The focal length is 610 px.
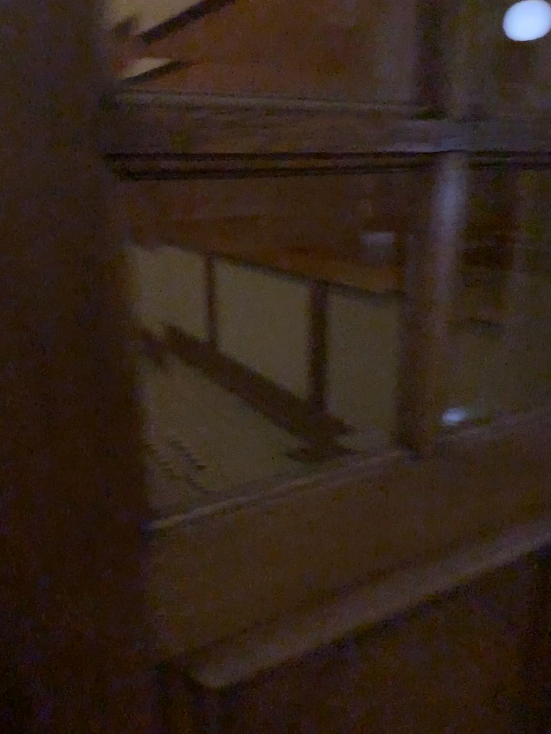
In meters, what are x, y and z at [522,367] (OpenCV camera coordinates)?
(0.27, 0.01, 0.65)

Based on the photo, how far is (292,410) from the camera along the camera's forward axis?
3.12 m

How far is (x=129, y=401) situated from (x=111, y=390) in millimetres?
16

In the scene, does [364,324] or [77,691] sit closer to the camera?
[77,691]

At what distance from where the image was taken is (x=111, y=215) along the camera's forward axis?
17.5 inches

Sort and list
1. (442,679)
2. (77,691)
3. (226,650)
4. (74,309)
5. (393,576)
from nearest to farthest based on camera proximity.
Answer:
(74,309), (77,691), (226,650), (393,576), (442,679)

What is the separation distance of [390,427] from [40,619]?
0.44 m

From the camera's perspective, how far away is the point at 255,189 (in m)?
3.06

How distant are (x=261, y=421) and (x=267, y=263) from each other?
91 cm

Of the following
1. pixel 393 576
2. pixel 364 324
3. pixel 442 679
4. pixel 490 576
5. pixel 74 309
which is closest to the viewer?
pixel 74 309

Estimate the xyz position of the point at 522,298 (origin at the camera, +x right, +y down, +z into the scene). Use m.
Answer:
(0.26, -0.06, 0.64)

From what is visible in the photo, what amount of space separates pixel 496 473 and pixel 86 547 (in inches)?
18.5

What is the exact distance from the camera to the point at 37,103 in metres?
0.43

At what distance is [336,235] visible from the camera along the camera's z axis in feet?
8.36

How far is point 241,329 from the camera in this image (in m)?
3.44

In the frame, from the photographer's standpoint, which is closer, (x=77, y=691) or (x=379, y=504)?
(x=77, y=691)

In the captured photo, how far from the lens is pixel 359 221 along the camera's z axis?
238 centimetres

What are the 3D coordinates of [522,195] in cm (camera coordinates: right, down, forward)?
(25, -17, 62)

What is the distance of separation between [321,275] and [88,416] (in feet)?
7.50

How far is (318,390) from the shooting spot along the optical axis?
2.92 metres

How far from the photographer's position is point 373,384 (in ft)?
8.36

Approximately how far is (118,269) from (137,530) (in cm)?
24
